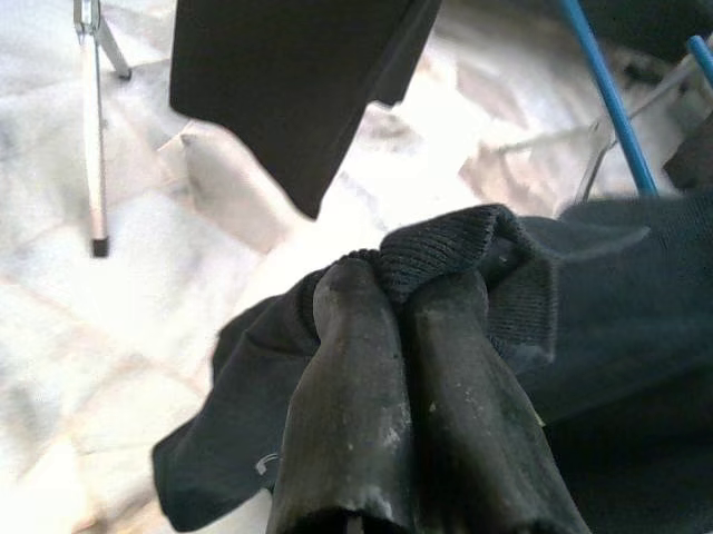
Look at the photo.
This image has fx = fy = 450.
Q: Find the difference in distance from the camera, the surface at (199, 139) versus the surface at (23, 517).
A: Depth difference is 17.3 inches.
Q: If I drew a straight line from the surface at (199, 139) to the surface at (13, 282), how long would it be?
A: The distance is about 19.2 inches.
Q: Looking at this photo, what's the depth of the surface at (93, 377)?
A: 27.9 inches or so.
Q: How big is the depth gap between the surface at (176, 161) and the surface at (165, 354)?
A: About 8.2 inches.
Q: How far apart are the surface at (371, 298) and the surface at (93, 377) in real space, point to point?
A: About 31.0 inches.
